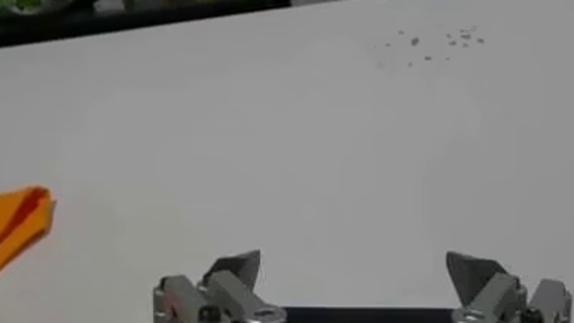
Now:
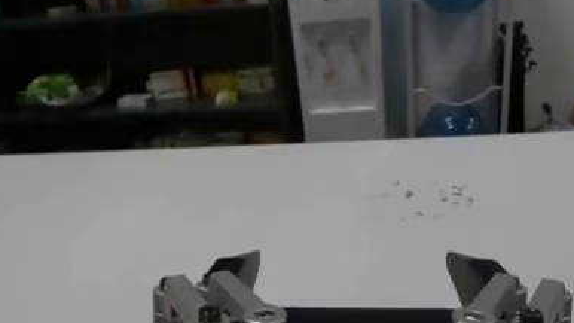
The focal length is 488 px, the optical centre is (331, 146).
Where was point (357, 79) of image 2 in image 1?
out of view
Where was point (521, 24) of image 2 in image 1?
out of view
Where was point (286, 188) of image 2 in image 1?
[280, 50]
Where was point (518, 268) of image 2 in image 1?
[535, 99]
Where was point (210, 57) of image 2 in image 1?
out of view
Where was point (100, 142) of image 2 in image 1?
hidden
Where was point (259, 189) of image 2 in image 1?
[252, 54]
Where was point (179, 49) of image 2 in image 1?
out of view
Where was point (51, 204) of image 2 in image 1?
[33, 91]
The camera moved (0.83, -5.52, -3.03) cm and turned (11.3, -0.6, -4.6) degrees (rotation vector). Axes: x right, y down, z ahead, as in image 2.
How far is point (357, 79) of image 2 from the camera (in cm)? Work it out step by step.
Match in image 1: out of view, so can't triangulate
Depth by eye ≈ 173.0 cm
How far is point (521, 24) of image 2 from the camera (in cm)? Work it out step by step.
Match in image 1: out of view, so can't triangulate
Depth by eye ≈ 187.0 cm
